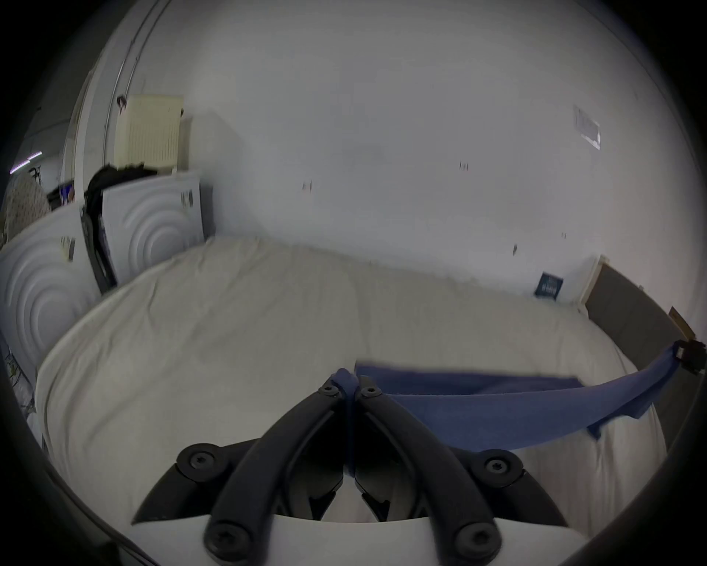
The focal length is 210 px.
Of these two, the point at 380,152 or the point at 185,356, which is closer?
the point at 185,356

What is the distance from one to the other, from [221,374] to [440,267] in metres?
0.887

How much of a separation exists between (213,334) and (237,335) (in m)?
0.055

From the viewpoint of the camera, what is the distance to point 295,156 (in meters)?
0.803

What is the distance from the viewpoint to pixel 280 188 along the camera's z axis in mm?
886

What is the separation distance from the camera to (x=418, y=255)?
2.919ft

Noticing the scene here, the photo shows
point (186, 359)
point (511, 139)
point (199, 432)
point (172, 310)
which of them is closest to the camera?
point (199, 432)

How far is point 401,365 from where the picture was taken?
1.201 ft

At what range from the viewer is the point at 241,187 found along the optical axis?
0.920 meters

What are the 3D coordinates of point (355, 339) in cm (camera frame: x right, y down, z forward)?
(0.3, 11.3, 41.6)

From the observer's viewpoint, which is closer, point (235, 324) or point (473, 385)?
point (473, 385)

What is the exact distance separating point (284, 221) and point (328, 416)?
3.319ft

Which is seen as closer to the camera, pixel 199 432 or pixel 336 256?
pixel 199 432

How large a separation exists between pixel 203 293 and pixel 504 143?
1184 mm

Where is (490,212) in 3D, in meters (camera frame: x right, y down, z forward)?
(0.572, -0.302, 0.728)

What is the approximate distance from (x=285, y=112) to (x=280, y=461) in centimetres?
110.0

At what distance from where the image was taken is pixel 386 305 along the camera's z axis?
54.4 cm

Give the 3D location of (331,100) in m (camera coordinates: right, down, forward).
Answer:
(-0.094, -0.770, 0.655)

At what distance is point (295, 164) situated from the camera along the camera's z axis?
2.689ft

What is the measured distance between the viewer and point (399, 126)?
662 mm

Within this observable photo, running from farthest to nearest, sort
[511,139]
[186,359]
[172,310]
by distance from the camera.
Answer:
[511,139] → [172,310] → [186,359]

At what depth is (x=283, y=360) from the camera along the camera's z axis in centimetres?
34.1

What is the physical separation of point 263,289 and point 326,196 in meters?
0.533
